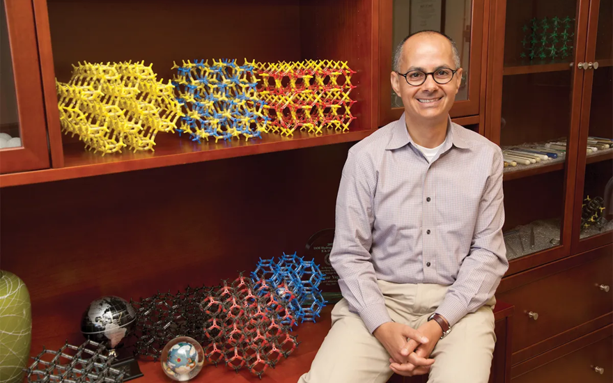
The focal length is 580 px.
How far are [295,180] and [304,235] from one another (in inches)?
8.3

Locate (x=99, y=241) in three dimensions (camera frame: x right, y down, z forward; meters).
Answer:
(-0.59, 0.14, 1.66)

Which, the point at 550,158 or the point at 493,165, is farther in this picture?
the point at 550,158

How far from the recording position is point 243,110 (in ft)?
5.19

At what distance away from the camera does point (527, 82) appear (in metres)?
2.04

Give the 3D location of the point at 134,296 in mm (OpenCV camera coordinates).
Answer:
(-519, 319, 1747)

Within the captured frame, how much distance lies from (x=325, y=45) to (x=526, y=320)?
1.27m

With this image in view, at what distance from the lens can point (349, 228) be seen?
158cm

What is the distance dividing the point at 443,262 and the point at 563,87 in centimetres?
94

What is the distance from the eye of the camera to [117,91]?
1.35 meters

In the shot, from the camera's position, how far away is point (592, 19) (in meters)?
2.05

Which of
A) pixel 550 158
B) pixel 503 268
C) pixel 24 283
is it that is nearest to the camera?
pixel 24 283

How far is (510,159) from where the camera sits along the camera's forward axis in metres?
2.06

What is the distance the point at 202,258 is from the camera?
1.85 m

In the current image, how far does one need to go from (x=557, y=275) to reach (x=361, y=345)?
112 cm

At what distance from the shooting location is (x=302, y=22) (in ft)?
6.22

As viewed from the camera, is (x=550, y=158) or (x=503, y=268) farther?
(x=550, y=158)

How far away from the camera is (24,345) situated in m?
1.36

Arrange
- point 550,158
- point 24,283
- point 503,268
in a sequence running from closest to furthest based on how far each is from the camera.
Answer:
1. point 24,283
2. point 503,268
3. point 550,158

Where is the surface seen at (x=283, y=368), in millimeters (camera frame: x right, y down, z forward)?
(-63, 475, 1549)

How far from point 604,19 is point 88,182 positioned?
1.87 m

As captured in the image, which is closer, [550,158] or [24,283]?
[24,283]

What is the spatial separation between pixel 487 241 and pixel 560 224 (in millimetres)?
768
